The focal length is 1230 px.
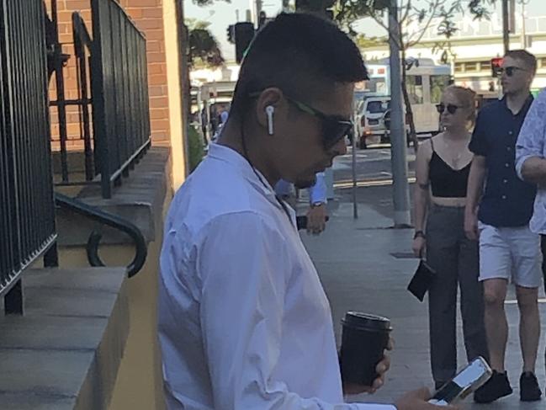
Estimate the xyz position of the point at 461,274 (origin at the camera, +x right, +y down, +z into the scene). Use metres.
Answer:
(1.15, 0.42, 7.54)

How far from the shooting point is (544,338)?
9.16 meters

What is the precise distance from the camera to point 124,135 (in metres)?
5.89

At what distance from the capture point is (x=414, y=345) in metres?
9.50

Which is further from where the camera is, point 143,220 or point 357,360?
point 143,220

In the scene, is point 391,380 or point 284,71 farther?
point 391,380

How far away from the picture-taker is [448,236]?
754cm

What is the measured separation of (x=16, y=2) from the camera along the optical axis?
3.19 meters

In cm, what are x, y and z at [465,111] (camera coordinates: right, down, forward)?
(120, -58, 767)

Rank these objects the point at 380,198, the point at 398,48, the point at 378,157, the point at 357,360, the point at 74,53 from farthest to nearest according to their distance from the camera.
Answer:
1. the point at 378,157
2. the point at 380,198
3. the point at 398,48
4. the point at 74,53
5. the point at 357,360

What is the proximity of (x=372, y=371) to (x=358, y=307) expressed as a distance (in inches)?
338

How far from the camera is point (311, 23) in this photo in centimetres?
243

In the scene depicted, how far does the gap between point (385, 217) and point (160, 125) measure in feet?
44.4

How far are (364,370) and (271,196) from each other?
1.86 ft

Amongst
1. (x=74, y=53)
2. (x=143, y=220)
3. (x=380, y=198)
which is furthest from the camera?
(x=380, y=198)

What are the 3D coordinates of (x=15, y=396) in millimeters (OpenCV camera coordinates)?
(-465, 345, 2229)

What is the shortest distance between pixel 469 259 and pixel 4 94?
5005 mm

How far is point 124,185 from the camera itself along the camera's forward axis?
18.1 feet

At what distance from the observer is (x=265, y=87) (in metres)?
2.37

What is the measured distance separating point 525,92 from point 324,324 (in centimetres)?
515

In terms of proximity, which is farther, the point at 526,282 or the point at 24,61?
the point at 526,282

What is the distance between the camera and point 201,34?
48.5 m

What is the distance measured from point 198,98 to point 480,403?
147ft
